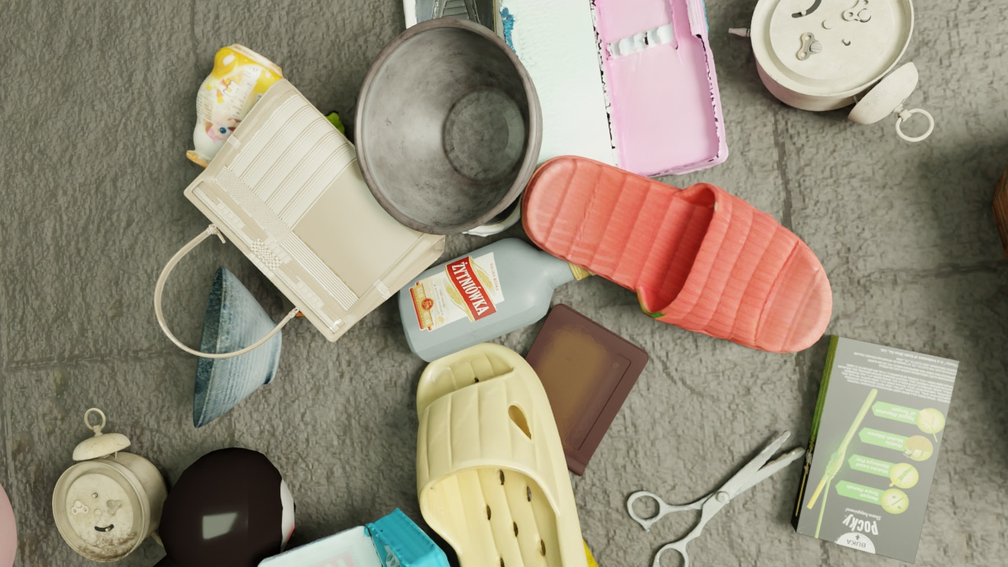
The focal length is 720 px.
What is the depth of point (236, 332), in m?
0.59
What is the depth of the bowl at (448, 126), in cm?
52.0
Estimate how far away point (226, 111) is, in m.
0.60
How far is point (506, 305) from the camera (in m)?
0.56
